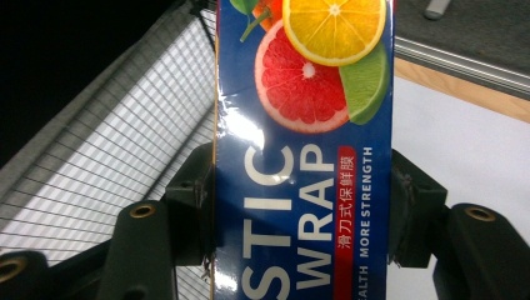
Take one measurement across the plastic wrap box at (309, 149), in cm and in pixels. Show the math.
Real span ≈ 5.0 cm
Edge pixels: (215, 148), (390, 151)
Apparent span = √((390 - 215)² + (151 - 148)²) = 175 px
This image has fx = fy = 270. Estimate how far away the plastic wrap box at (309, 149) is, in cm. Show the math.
Depth = focal length · real span / apparent span = 270 · 5.0 / 175 = 7.7 cm
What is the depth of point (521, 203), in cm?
30.2
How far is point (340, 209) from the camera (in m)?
0.077
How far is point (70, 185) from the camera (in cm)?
39.5
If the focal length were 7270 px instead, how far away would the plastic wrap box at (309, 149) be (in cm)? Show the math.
Depth = focal length · real span / apparent span = 7270 · 5.0 / 175 = 207.7 cm
